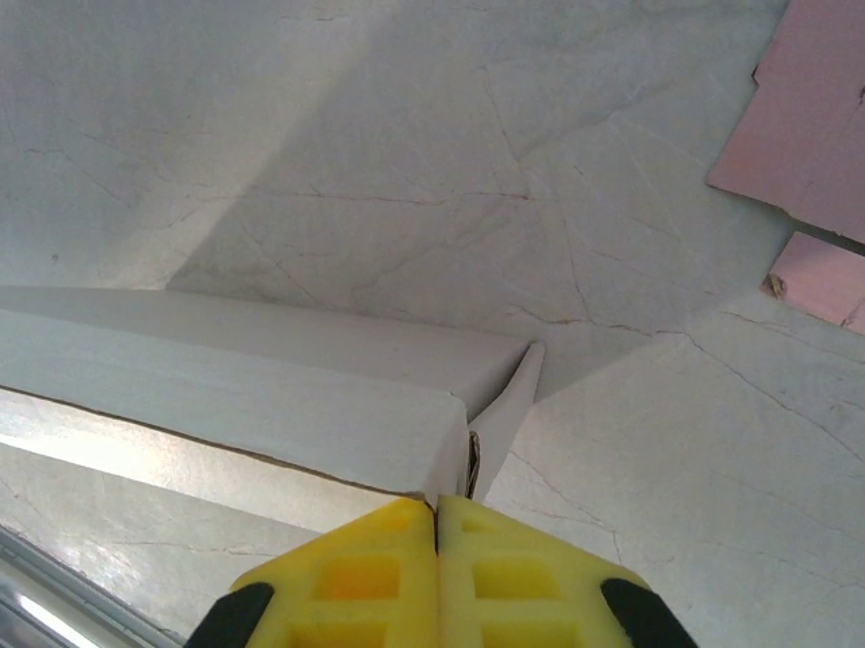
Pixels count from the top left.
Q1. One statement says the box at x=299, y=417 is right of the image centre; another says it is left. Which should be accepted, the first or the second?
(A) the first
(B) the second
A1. B

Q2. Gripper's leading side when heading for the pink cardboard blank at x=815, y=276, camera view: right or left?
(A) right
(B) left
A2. A

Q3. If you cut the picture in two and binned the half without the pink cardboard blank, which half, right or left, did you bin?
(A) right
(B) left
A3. B

